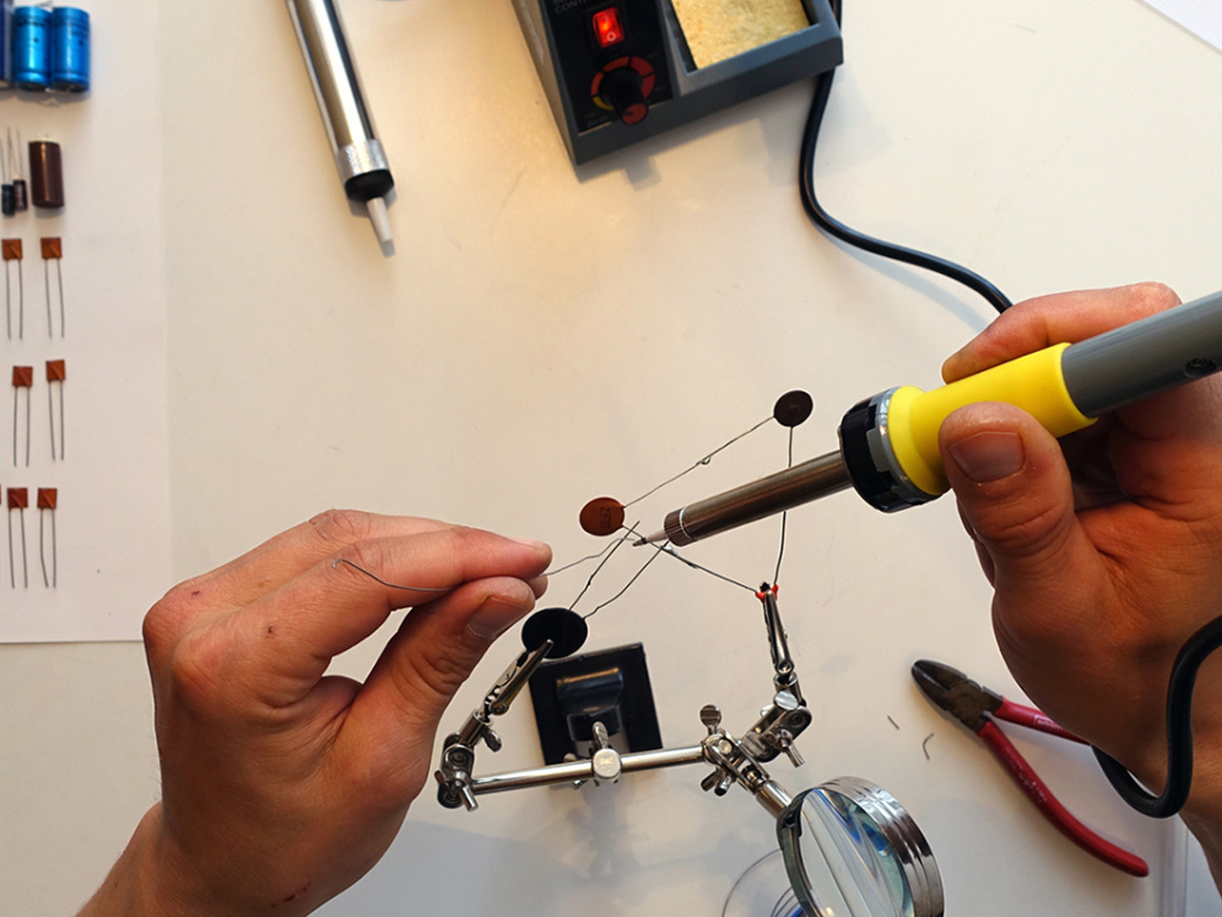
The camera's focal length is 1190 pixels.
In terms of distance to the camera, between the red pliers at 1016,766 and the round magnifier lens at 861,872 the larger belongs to the red pliers.
